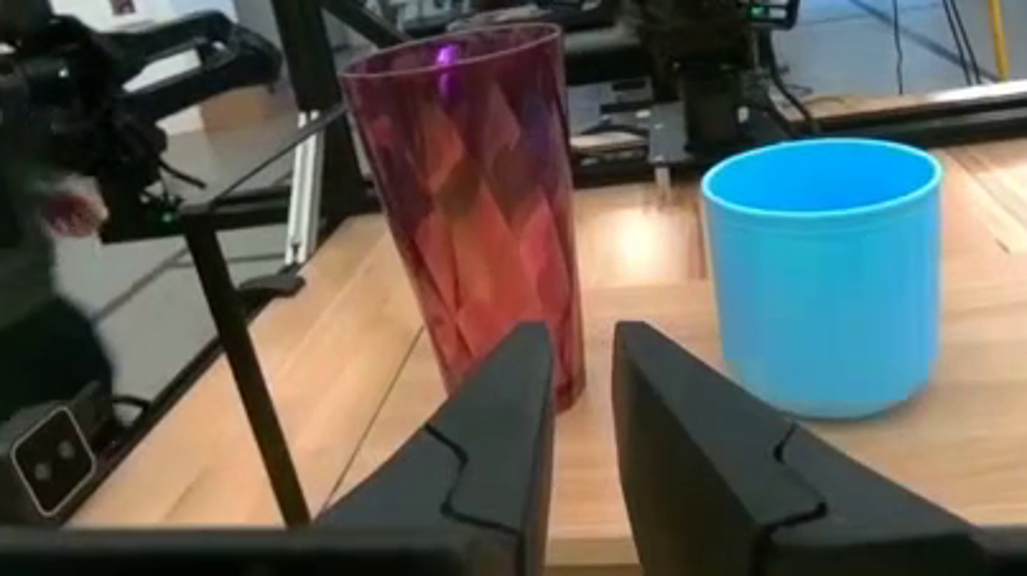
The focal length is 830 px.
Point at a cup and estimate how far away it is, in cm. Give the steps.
Position in the image: (821, 215)
Edges: (714, 277), (939, 277)
Span in the image = 939 − 714 = 225 px
Actual span ≈ 8.0 cm
Depth = focal length × actual span / span in the image = 830 × 8.0 / 225 = 29.5 cm
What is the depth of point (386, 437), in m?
0.365
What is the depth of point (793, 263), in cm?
28.9
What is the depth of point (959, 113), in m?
0.770
